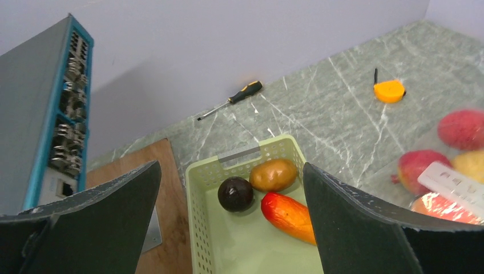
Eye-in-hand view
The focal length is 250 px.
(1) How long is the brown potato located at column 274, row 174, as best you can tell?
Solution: Around 0.085 metres.
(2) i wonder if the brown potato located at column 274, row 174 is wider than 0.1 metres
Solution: No.
